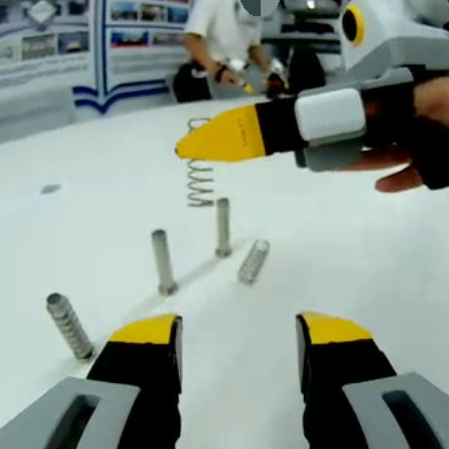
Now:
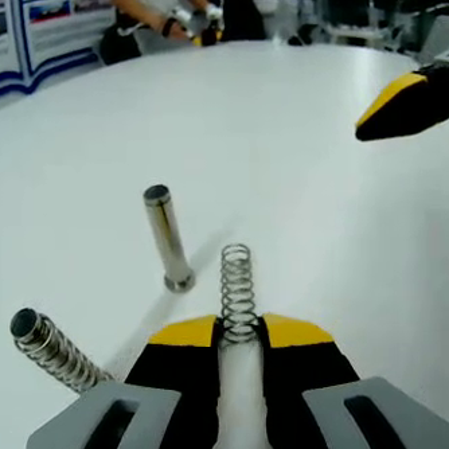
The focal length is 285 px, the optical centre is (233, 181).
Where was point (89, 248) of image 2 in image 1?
[174, 229]
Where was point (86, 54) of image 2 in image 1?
[159, 85]
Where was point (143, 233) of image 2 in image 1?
[208, 226]
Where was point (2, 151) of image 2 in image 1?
[96, 159]
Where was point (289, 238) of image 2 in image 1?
[291, 241]
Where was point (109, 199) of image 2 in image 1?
[187, 206]
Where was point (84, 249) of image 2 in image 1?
[170, 229]
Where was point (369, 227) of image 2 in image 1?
[342, 244]
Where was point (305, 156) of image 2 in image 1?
[319, 200]
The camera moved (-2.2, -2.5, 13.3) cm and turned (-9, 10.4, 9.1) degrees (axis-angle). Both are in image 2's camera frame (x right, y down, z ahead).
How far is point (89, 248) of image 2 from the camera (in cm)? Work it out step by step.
Match in image 1: (174, 229)
Lens distortion: too large to triangulate
Depth by eye ≈ 16.7 cm
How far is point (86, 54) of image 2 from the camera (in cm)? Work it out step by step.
Match in image 1: (159, 85)
Lens distortion: too large to triangulate
Depth by eye ≈ 198.8 cm
